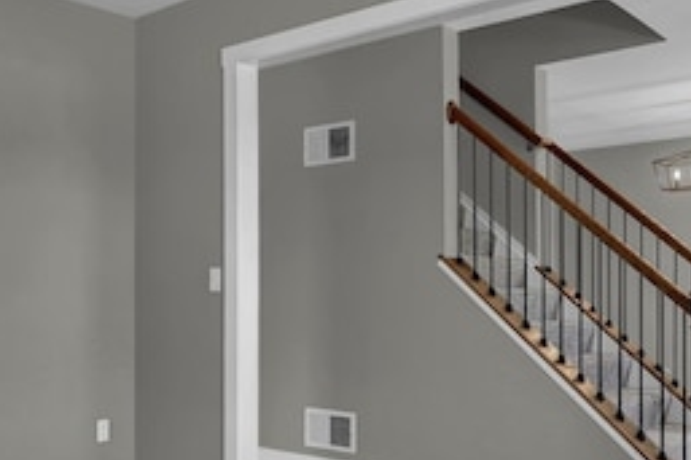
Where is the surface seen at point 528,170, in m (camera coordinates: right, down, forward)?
(0.99, -0.30, 5.39)

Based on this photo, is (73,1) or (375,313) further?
(375,313)

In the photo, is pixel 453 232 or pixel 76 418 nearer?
pixel 76 418

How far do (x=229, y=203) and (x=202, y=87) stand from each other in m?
0.61

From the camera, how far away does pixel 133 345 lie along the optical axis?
4.75 m

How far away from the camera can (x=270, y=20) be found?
4267 mm

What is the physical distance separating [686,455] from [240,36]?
2.92m

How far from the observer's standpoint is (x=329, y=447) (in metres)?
5.62

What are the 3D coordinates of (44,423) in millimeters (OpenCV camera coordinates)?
(-1476, 945, 4238)

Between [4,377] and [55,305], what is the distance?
458 mm

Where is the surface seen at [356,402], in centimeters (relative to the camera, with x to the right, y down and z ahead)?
(6, 105, 553)

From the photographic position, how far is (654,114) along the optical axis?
8.56 meters

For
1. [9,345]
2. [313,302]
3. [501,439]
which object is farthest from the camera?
[313,302]

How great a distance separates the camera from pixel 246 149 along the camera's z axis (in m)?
4.44

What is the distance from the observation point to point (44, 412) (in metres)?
4.24

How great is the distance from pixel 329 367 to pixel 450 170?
1385 mm

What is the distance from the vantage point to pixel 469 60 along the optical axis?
7.07m

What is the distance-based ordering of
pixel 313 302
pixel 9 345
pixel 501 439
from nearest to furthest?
pixel 9 345 → pixel 501 439 → pixel 313 302

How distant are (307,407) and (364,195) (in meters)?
1.38

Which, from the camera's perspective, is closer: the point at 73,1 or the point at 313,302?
the point at 73,1

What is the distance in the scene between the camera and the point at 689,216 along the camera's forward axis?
9.48 m

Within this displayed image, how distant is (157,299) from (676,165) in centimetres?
577

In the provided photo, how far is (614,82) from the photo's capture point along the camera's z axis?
7300 millimetres
